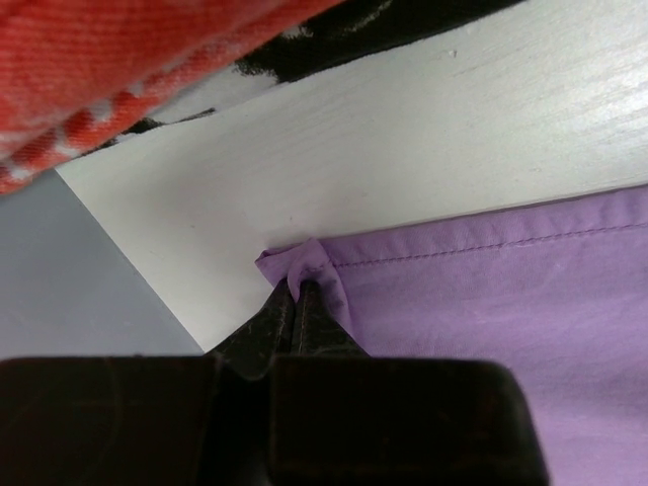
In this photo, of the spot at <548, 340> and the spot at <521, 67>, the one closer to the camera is the spot at <521, 67>.
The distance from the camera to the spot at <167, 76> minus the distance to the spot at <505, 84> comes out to -2.8 centimetres.
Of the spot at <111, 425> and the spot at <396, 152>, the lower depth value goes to the spot at <111, 425>.
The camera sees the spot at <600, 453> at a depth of 16.1 centimetres.
